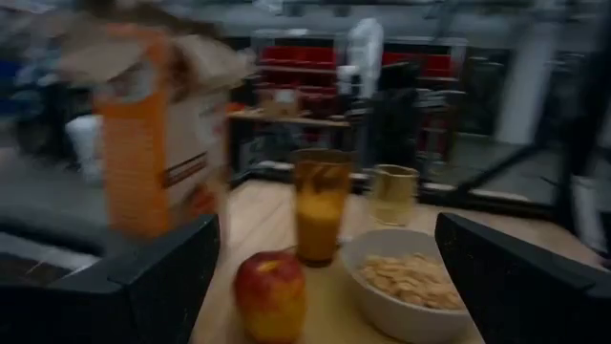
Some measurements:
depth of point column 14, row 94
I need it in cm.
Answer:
Approximately 334.9 centimetres
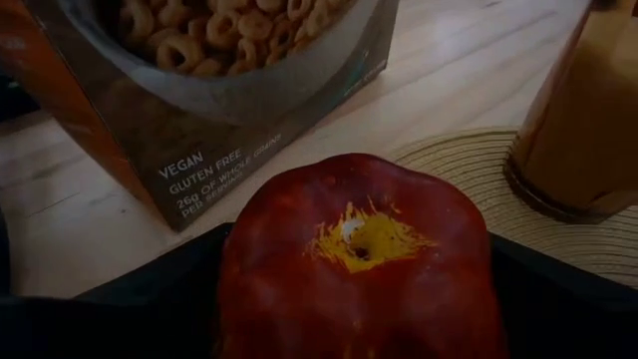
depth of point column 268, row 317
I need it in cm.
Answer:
Approximately 6.3 centimetres
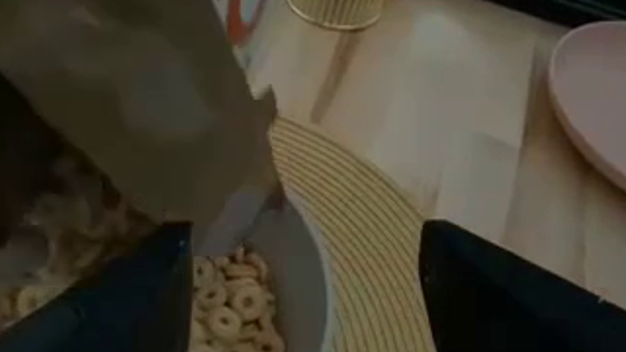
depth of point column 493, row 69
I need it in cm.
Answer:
Approximately 50.2 centimetres
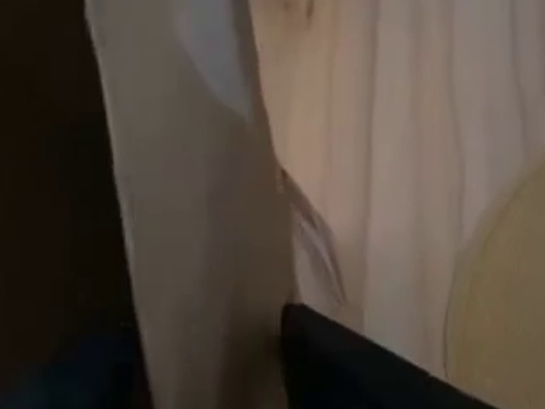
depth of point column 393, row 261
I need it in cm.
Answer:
Approximately 38.0 centimetres
